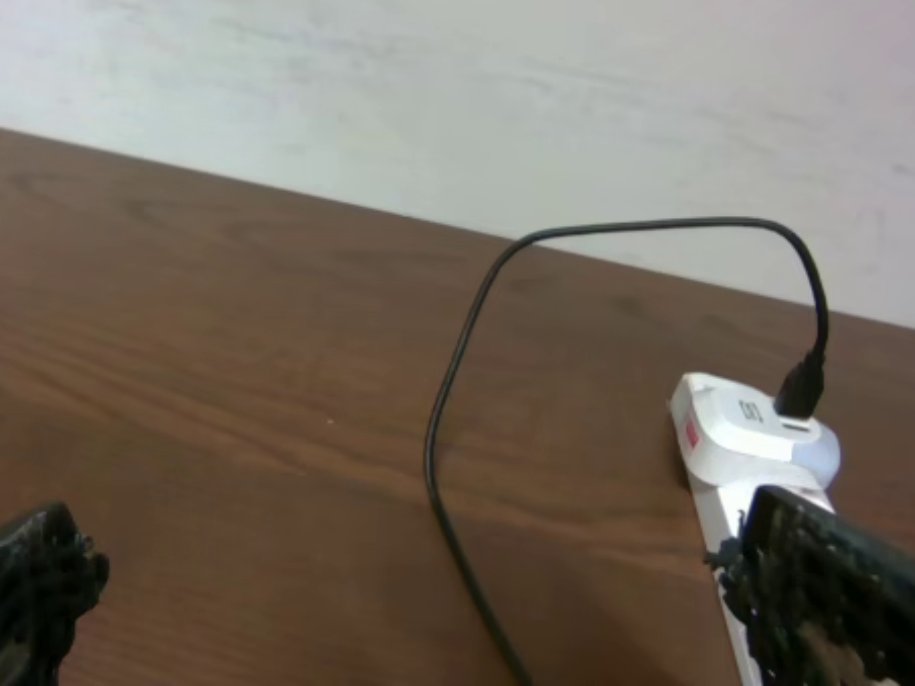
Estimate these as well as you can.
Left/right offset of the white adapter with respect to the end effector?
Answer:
For the white adapter: 17.2 cm to the right.
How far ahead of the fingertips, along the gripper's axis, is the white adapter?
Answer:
It's 19.3 cm.
